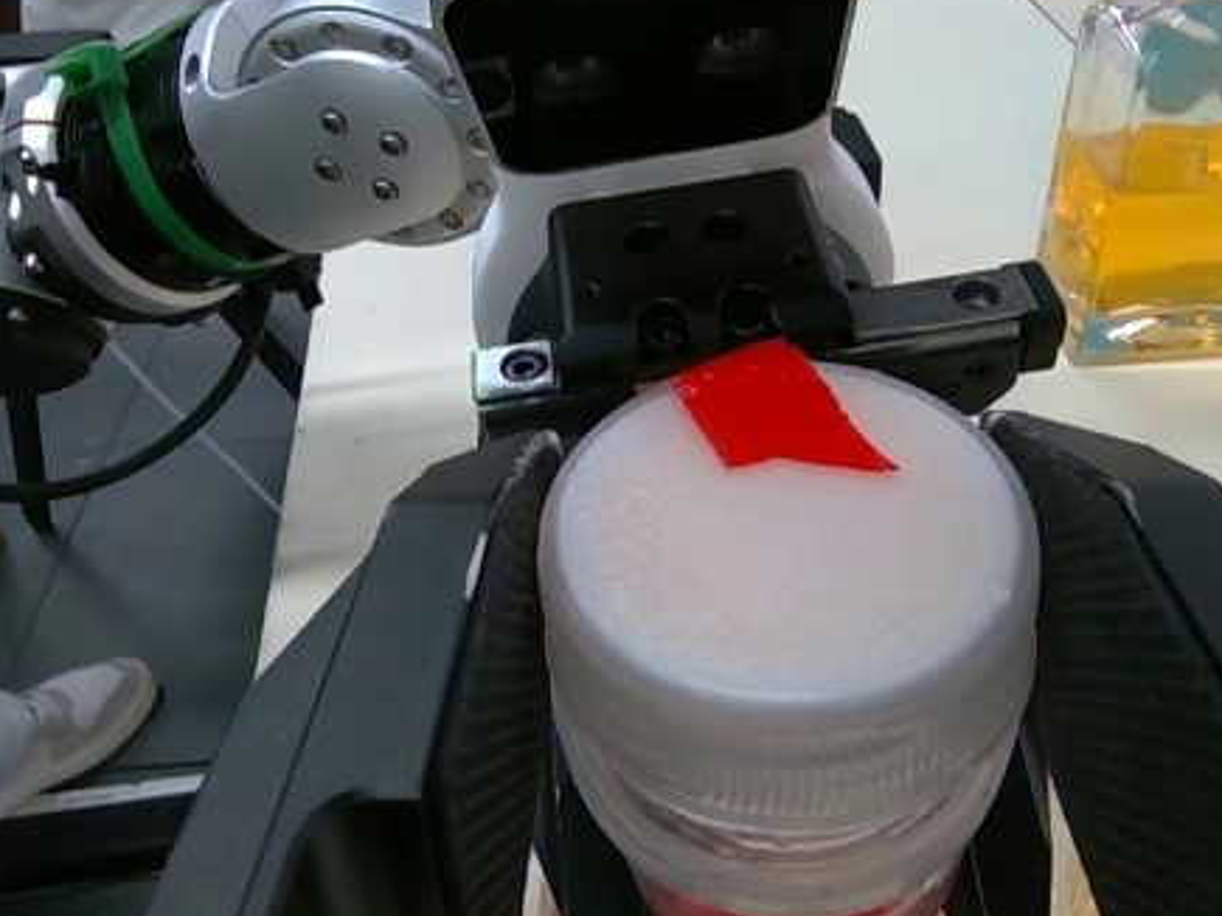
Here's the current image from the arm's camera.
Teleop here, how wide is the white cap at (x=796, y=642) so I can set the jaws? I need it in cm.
I'd estimate 3.7 cm.
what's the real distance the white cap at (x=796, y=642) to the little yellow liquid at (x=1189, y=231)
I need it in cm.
Roughly 34.8 cm in a straight line.
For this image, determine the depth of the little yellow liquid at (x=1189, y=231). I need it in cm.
It's roughly 37.7 cm from the lens.
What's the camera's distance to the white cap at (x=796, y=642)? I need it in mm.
It's about 81 mm away.
